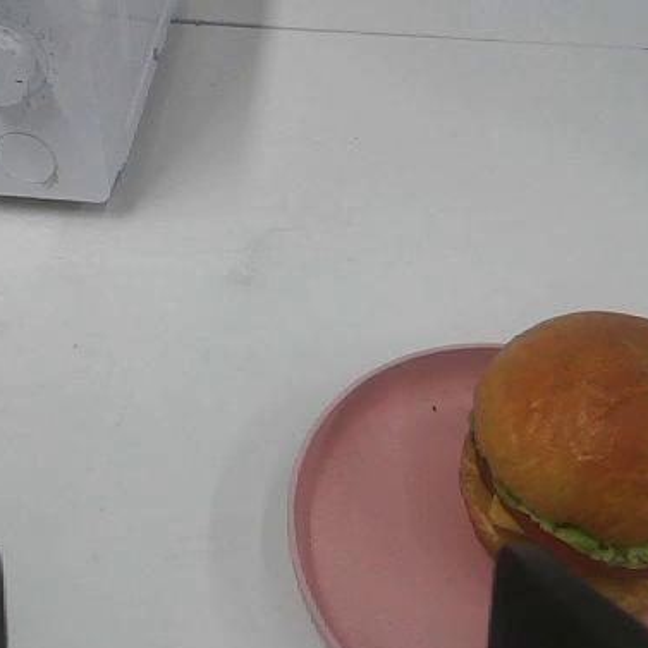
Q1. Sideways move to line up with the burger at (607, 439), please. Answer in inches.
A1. Right 5.1 in

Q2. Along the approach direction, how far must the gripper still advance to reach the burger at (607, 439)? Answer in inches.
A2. ~6.8 in

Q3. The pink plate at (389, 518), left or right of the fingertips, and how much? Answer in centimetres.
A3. Right 6.7 cm

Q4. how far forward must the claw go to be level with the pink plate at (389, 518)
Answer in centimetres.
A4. ~23.6 cm

